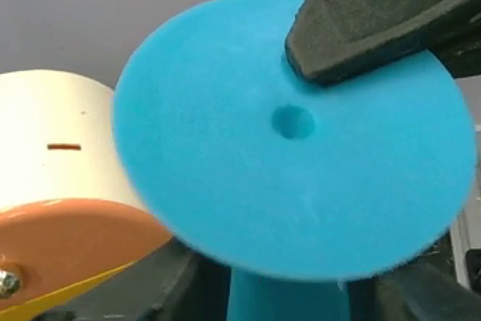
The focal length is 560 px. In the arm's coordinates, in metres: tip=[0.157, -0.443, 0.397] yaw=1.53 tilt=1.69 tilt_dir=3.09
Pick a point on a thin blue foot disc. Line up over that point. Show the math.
Thin blue foot disc: pixel (280, 175)
Where the gripper would land: (286, 220)
Offset right in the image ≈ 0.003 m
Offset up in the image ≈ -0.025 m, ignoring height (the point only appears above the landing spot because of the viewpoint)
Image right, in the arm's axes = (cos(yaw), sin(yaw)) = (cos(1.53), sin(1.53)) = (0.041, 0.999)
Image up, in the arm's axes = (-sin(yaw), cos(yaw)) = (-0.999, 0.041)
Move = offset right · image right + offset up · image up = 0.003 · (0.041, 0.999) + (-0.025) · (-0.999, 0.041) = (0.025, 0.002) m
Target = tip + move = (0.157, -0.443) + (0.025, 0.002) = (0.182, -0.441) m
Distance to move = √(0.025² + 0.002²) = 0.025 m
Lined up before the move (within 0.02 m)? 0.025 ≥ 0.02, so no
